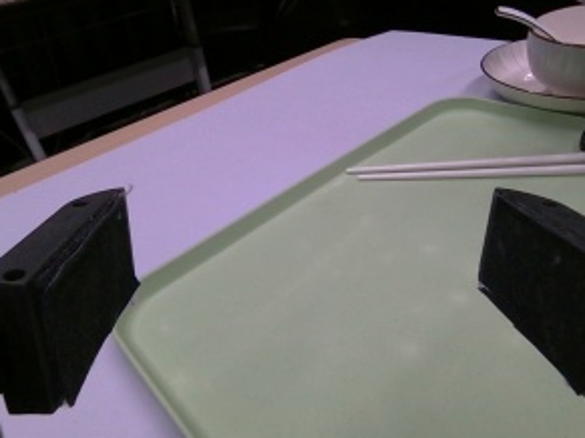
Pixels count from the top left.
Operator: Compared with the chopsticks at (475, 163), is the point at (487, 424) farther from the camera?
Robot: No.
Operator: Depth to the point at (567, 131), please. A rough figure will do.
Robot: 372 mm.
Operator: Is the gap between the camera and the point at (262, 312) smaller than 400 mm?
Robot: Yes.
